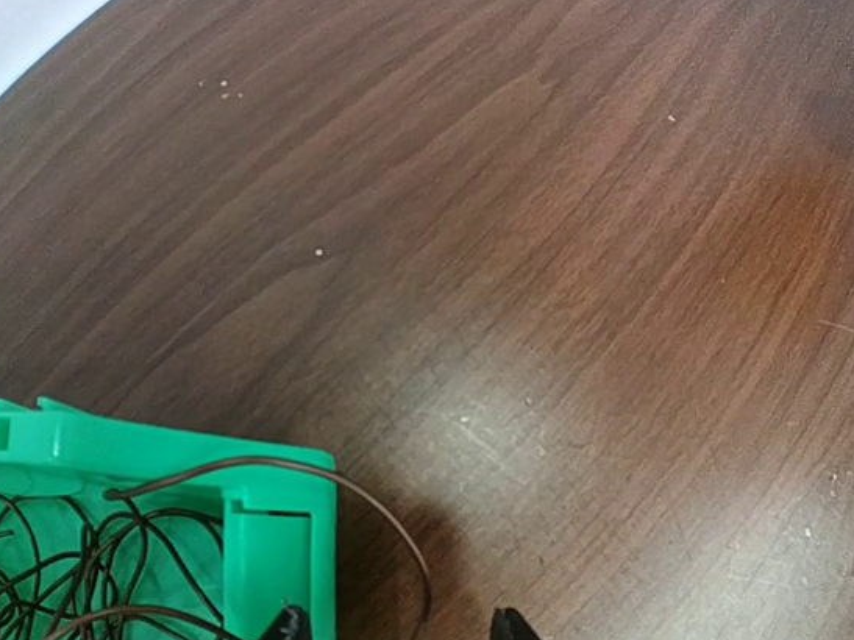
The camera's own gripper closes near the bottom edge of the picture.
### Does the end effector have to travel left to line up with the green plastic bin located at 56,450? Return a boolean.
True

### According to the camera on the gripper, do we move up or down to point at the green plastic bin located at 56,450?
Up.

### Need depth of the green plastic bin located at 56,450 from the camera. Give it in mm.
Roughly 80 mm.

